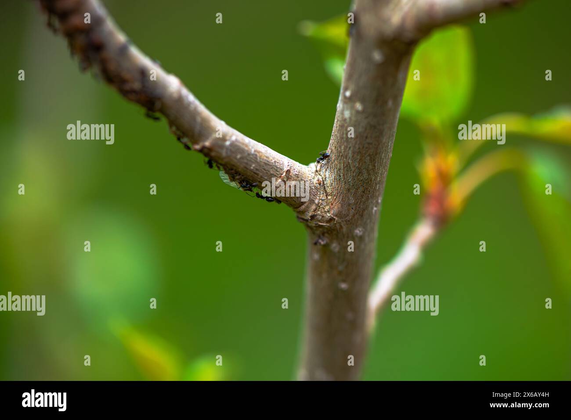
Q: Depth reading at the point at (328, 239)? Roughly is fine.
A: Relative to the camera, the point at (328, 239) sits at a depth of 5 in.
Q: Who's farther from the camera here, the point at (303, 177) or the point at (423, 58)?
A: Checking the point at (303, 177) against the point at (423, 58), the farther from the camera turns out to be the point at (423, 58).
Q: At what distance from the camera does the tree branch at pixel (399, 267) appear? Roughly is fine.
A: The estimated depth of the tree branch at pixel (399, 267) from the camera is 6 in.
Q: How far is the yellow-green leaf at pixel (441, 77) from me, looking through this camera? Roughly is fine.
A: From the viewpoint of this photo, the yellow-green leaf at pixel (441, 77) is 7 in away.
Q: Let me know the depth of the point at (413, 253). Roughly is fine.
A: The z-distance from the camera to the point at (413, 253) is 7 in.
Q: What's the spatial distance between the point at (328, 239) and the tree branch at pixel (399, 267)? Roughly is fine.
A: Between the point at (328, 239) and the tree branch at pixel (399, 267), the distance is 2 in.
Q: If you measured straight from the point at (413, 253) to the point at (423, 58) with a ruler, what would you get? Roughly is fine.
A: Going straight from the point at (413, 253) to the point at (423, 58) covers 2 in.
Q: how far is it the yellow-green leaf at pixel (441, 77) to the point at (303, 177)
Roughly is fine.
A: The distance of the yellow-green leaf at pixel (441, 77) from the point at (303, 177) is about 3 in.
